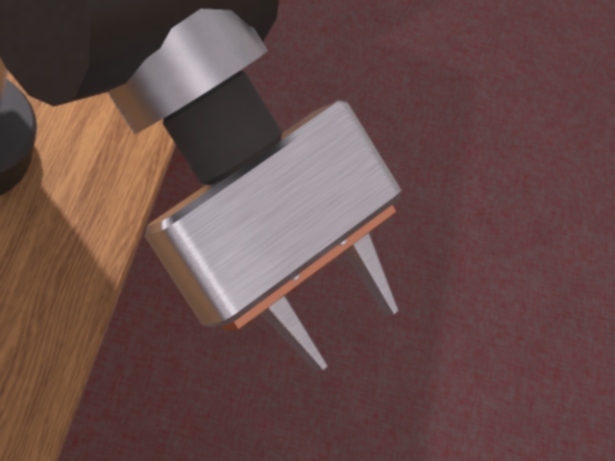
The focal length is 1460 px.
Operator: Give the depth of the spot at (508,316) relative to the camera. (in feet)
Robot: ~7.2 ft.
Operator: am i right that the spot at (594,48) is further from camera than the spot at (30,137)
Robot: Yes.
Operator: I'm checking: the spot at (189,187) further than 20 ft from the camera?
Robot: No.
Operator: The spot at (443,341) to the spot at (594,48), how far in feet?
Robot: ~3.0 ft.
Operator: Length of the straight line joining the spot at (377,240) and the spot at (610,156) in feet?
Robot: ~1.8 ft.
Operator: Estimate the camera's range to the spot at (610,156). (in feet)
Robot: ~8.4 ft.
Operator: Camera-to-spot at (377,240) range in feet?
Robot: ~7.4 ft.
